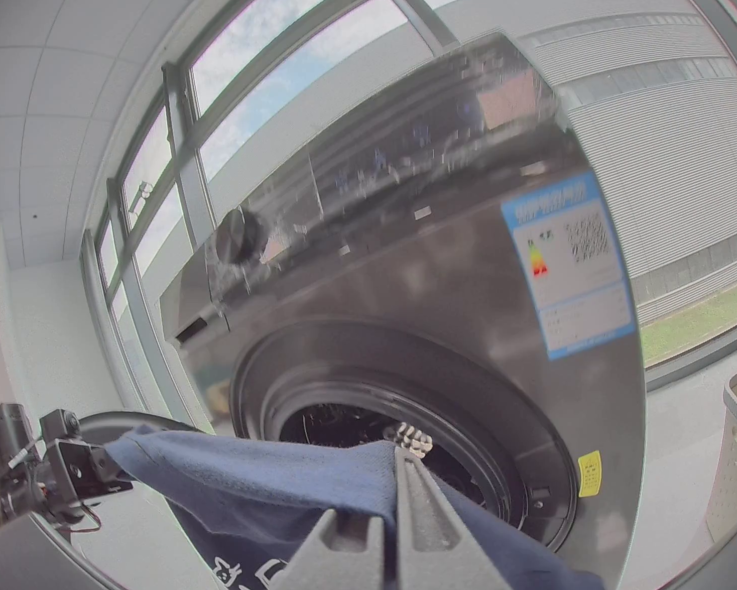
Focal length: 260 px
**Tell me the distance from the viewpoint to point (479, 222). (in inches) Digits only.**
6.3

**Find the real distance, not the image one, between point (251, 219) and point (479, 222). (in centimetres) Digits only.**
20.7

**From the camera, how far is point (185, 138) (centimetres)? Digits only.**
135.2

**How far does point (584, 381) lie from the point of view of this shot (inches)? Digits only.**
5.7

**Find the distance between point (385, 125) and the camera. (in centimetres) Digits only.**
17.6

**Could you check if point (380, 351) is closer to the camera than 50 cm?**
Yes.

